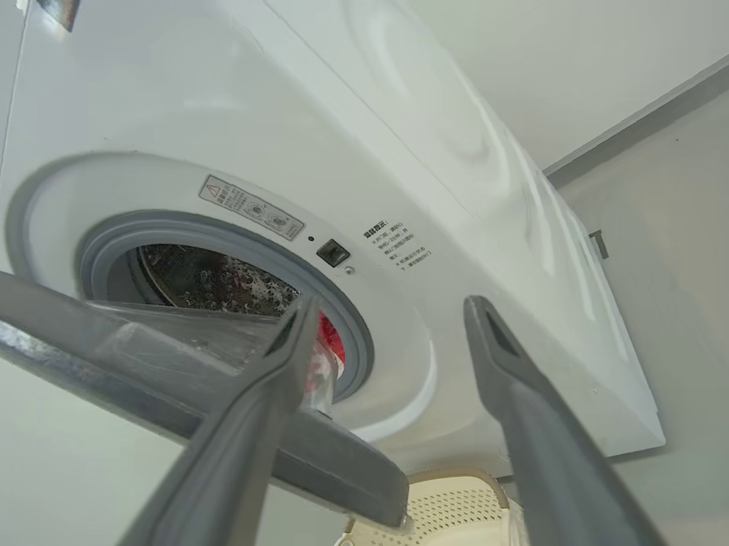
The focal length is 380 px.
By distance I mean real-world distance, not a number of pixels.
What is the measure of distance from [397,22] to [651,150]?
2.144 feet

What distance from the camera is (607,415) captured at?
386 millimetres

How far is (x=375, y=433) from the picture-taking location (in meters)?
0.501

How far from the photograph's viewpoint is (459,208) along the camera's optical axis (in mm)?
283

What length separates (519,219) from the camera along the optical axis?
386 millimetres

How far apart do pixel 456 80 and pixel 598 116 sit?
0.462 meters

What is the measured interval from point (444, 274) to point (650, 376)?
414 mm

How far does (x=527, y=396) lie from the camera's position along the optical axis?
0.077 meters

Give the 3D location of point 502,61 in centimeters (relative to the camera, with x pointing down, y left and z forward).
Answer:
(-40.4, -26.2, 70.3)

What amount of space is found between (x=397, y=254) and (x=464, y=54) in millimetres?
609

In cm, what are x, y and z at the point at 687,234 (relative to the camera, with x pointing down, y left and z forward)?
(-6.2, -51.6, 57.4)

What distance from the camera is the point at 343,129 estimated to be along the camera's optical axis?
223 mm

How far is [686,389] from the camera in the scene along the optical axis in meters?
0.449

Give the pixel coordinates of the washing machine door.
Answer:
(120, 380)

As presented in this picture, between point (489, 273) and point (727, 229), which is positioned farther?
point (727, 229)

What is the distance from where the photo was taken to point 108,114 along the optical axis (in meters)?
0.239

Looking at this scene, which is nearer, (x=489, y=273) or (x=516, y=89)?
(x=489, y=273)

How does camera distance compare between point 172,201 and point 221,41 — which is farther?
point 172,201
